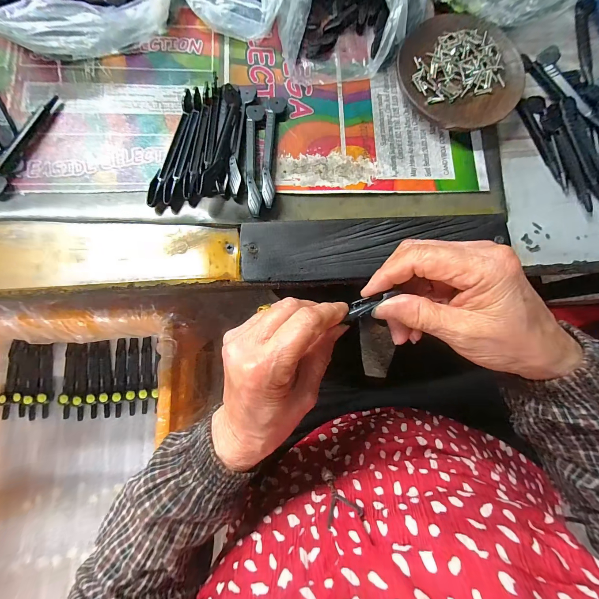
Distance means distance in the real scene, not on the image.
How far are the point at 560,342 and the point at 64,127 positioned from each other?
0.401 m

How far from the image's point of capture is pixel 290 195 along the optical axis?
0.244 m

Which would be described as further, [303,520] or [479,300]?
[303,520]

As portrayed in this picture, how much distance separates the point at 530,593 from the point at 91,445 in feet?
1.892

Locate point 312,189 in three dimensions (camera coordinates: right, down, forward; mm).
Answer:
(12, -96, 245)

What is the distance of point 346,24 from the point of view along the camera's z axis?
0.271 m

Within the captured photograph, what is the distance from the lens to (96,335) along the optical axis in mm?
375

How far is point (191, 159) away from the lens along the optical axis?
23.5 cm

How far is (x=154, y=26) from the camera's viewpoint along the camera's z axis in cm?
25.3

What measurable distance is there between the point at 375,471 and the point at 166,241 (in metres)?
0.260

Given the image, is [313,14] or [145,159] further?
[313,14]

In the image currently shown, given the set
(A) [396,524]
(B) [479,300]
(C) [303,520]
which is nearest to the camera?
(B) [479,300]

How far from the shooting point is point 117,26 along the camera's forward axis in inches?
9.33

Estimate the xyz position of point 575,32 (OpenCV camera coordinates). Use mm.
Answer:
(296, -286, 301)

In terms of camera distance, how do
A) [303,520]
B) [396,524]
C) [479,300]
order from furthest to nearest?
[303,520] → [396,524] → [479,300]

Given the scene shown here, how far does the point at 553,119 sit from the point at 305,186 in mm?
248

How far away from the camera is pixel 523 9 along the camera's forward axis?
0.263 metres

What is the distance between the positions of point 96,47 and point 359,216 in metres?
0.264

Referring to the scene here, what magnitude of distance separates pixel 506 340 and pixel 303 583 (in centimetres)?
19.5

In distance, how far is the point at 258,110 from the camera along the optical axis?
0.250 metres

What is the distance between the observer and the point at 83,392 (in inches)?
18.61

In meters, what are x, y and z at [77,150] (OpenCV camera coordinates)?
(-0.190, -0.128, 0.241)

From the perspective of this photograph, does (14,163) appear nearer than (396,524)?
No
